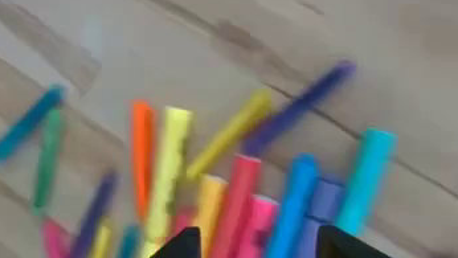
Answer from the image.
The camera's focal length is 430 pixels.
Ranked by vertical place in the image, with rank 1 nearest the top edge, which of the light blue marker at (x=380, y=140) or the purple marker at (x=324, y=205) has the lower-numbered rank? the light blue marker
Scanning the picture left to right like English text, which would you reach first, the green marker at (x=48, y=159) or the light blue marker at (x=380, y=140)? the green marker
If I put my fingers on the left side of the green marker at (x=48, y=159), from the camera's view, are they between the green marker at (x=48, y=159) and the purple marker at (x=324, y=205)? no
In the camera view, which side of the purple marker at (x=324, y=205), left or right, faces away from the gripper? right
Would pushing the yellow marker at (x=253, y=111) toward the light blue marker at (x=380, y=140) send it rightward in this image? yes
